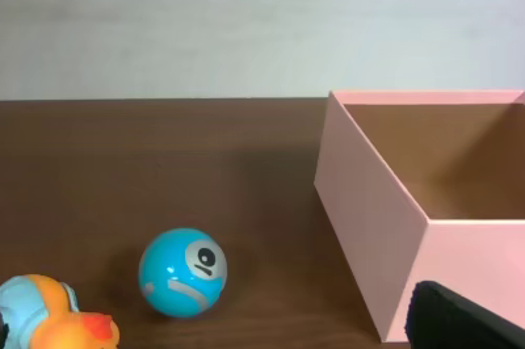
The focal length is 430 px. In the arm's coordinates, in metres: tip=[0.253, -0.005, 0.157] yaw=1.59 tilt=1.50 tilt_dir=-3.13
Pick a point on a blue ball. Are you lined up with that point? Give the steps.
Blue ball: at (184, 260)
Going straight down, the gripper lands: below the image
Error right in the image ≈ -0.013 m
Error up in the image ≈ 0.128 m
Image right, in the arm's axes = (cos(yaw), sin(yaw)) = (cos(1.59), sin(1.59)) = (-0.019, 1.000)
Image up, in the arm's axes = (-sin(yaw), cos(yaw)) = (-1.000, -0.019)
Move = error right × image right + error up × image up = -0.013 × (-0.019, 1.000) + 0.128 × (-1.000, -0.019) = (-0.128, -0.015) m
Goal = tip + move = (0.253, -0.005) + (-0.128, -0.015) = (0.125, -0.020) m
Distance to move = √((-0.128)² + (-0.015)²) = 0.129 m
Lined up (within 0.02 m)? 0.129 ≥ 0.02, so no
